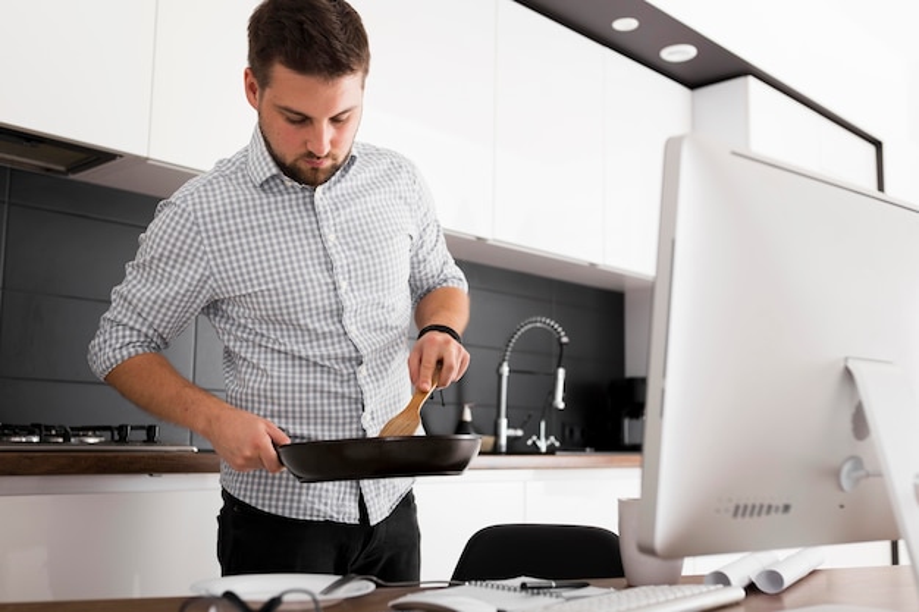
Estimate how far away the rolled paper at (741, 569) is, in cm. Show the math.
Endpoints: (710, 584), (773, 552)
Physical size ≈ 9.0 cm
Size in the image = √((773 − 710)² + (584 − 552)²) = 71 px
Focal length ≈ 1020 px
Distance = focal length × physical size ÷ size in the image = 1020 × 9.0 ÷ 71 = 129.3 cm
